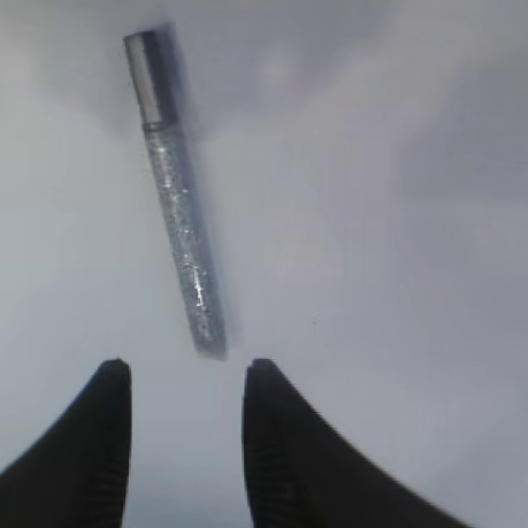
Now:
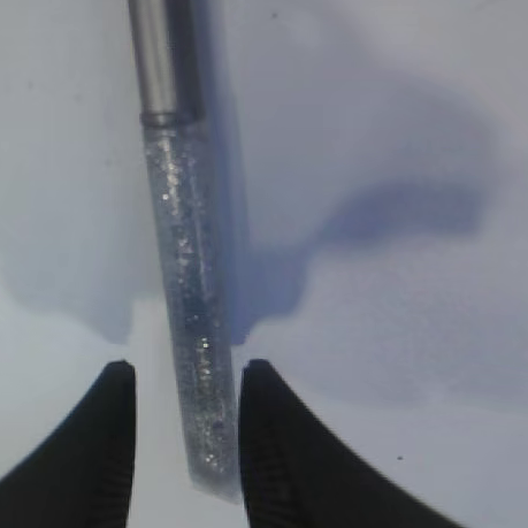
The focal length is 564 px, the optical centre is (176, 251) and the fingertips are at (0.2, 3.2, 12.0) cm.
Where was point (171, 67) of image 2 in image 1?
[155, 94]
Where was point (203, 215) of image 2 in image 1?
[182, 179]
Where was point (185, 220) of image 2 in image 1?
[173, 183]
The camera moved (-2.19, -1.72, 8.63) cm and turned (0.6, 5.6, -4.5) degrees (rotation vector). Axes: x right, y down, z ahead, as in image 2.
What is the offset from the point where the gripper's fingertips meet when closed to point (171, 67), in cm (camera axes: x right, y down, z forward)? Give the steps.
In image 1: (155, 94)
Lens distortion: small
With the camera's turn undone = (155, 94) rotated by (-0.6, -5.6, 4.5) degrees = (112, 96)
Disparity in x = 112 - 171 = -59 px
Pixels from centre = 112 - 176 = -64 px
Depth = (focal length * move right - pixels from centre * move ahead) / disparity = (564 * (-2.19) - (-64) * 8.63) / (-59) = (-1235.16 - (-552.32)) / (-59) = -682.84 / (-59) = 11.6 cm
Right of the camera = (x - centre x) * depth / focal length = (171 - 176) * 11.6 / 564 = -0.1 cm
Down from the camera = (y - centre y) * depth / focal length = (67 - 251) * 11.6 / 564 = -3.8 cm
From the fingertips = (right, down, depth) - fingertips = (-0.1, -3.8, 11.6) - (0.2, 3.2, 12.0) = (-0.3, -7.0, -0.4) cm
Would closing now pinch that exact spot? no
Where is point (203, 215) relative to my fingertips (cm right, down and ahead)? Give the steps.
In image 1: (182, 179)
Lens distortion: small
With the camera's turn undone = (182, 179) rotated by (-0.6, -5.6, 4.5) degrees = (132, 183)
Disparity in x = 132 - 203 = -71 px
Pixels from centre = 132 - 176 = -44 px
Depth = (focal length * move right - pixels from centre * move ahead) / disparity = (564 * (-2.19) - (-44) * 8.63) / (-71) = (-1235.16 - (-379.72)) / (-71) = -855.44 / (-71) = 12.0 cm
Right of the camera = (x - centre x) * depth / focal length = (203 - 176) * 12.0 / 564 = 0.6 cm
Down from the camera = (y - centre y) * depth / focal length = (215 - 251) * 12.0 / 564 = -0.8 cm
From the fingertips = (right, down, depth) - fingertips = (0.6, -0.8, 12.0) - (0.2, 3.2, 12.0) = (0.4, -4.0, 0.0) cm
Would closing now pinch that exact spot? no
